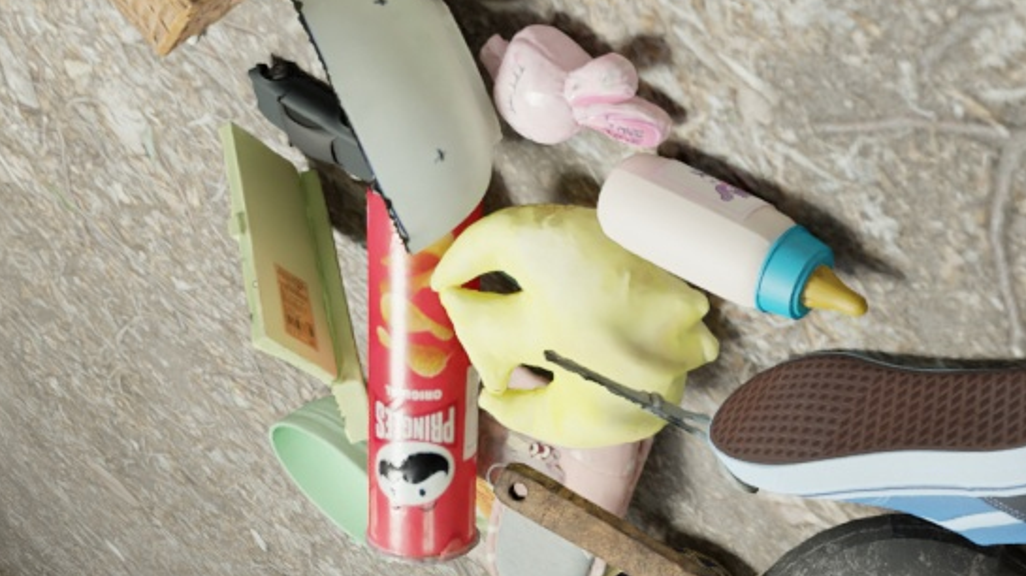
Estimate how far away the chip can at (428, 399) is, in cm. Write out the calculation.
Opposite edges: (380, 194), (380, 552)
Actual size across the line of sight: about 21.6 cm
Size in the image = 552 - 194 = 358 px
Focal length: about 1730 px
Depth = focal length * actual size / size in the image = 1730 * 21.6 / 358 = 104.4 cm
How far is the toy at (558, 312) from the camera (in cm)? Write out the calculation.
Opposite edges: (443, 253), (664, 423)
Actual size across the line of sight: about 15.6 cm
Size in the image = sqrt((664 - 443)^2 + (423 - 253)^2) = 279 px
Depth = focal length * actual size / size in the image = 1730 * 15.6 / 279 = 96.7 cm
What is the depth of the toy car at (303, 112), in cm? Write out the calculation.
Opposite edges: (261, 63), (372, 184)
Actual size across the line of sight: about 10.2 cm
Size in the image = sqrt((372 - 261)^2 + (184 - 63)^2) = 164 px
Depth = focal length * actual size / size in the image = 1730 * 10.2 / 164 = 107.6 cm
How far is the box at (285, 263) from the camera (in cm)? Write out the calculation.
Opposite edges: (227, 125), (361, 441)
Actual size across the line of sight: about 21.9 cm
Size in the image = sqrt((361 - 227)^2 + (441 - 125)^2) = 343 px
Depth = focal length * actual size / size in the image = 1730 * 21.9 / 343 = 110.5 cm
